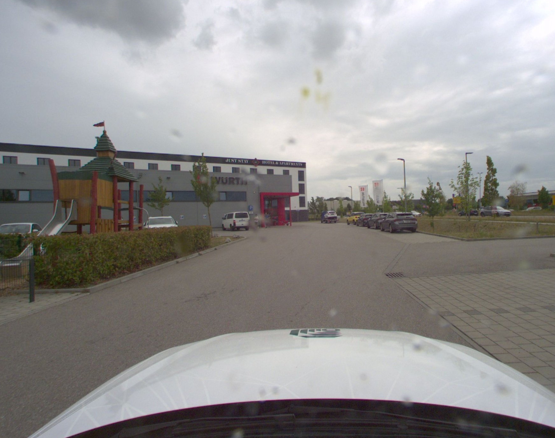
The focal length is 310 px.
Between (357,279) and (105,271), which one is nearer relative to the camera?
(357,279)

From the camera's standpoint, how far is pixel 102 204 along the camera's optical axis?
1241 centimetres

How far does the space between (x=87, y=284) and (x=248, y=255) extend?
5725mm

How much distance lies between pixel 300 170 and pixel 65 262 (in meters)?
70.3

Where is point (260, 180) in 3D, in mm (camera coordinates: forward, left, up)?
(39570, 1936, 4837)

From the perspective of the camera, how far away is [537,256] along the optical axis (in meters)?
8.09

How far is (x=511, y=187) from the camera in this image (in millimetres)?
54445

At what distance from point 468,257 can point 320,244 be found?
744 centimetres

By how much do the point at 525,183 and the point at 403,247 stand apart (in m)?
58.9

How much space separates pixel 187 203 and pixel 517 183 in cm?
5806

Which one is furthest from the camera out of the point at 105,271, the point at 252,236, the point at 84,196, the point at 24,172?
the point at 24,172

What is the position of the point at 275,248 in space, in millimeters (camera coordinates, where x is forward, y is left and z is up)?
(14024, 33, -1318)

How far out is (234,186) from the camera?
3818 centimetres

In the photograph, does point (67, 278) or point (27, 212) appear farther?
point (27, 212)

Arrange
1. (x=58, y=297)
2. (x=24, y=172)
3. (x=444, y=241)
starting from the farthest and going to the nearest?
(x=24, y=172) → (x=444, y=241) → (x=58, y=297)

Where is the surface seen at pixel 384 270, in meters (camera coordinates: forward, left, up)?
(7.73, -2.80, -1.33)

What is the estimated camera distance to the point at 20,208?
30.4 meters

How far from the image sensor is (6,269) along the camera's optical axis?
361 inches

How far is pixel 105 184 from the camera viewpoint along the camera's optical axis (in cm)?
1264

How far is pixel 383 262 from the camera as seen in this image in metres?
9.09

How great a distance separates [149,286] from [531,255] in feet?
33.7

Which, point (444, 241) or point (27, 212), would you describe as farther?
point (27, 212)

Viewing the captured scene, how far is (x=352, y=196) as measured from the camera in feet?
163
